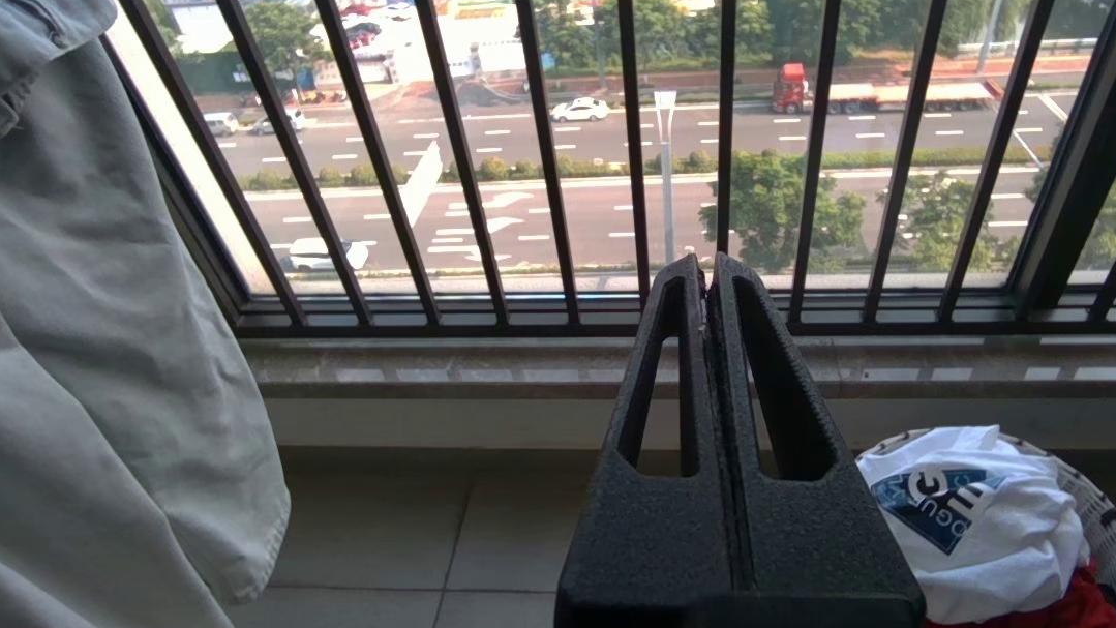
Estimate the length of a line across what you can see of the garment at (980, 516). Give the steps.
Actual span ~ 23.8 cm
Endpoints: (941, 429), (1024, 610)
Apparent span = sqrt((1024 - 941)**2 + (610 - 429)**2) = 199 px
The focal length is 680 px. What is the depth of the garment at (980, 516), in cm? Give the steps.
Distance = focal length * actual span / apparent span = 680 * 23.8 / 199 = 81.3 cm
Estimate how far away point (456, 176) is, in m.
1.034
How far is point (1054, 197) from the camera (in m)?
1.028
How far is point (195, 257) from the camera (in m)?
1.111
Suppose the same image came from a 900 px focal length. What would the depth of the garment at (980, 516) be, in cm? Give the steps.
Distance = focal length * actual span / apparent span = 900 * 23.8 / 199 = 107.6 cm
